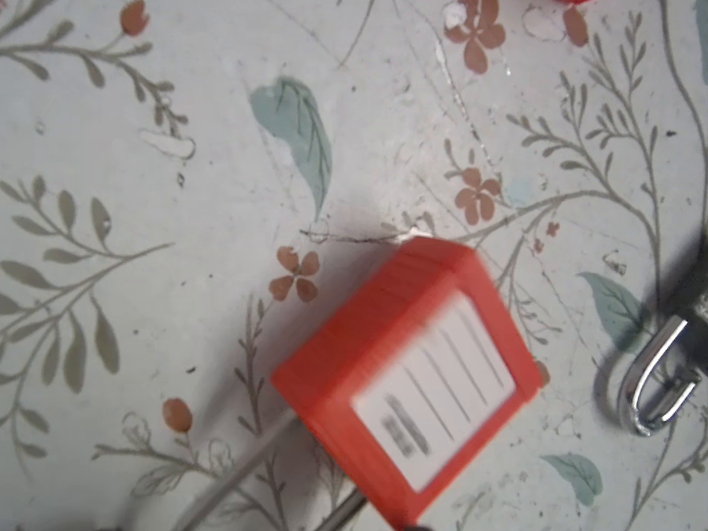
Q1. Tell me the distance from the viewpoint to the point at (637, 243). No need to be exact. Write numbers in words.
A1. fifteen centimetres

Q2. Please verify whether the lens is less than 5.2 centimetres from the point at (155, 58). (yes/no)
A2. no

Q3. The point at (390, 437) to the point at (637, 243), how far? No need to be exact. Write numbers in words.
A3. ten centimetres

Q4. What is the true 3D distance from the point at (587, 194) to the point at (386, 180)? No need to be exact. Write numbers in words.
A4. six centimetres

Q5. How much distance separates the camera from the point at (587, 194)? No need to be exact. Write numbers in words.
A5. fourteen centimetres

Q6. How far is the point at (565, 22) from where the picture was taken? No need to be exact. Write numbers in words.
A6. thirteen centimetres

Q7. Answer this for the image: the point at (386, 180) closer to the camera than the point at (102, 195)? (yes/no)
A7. no

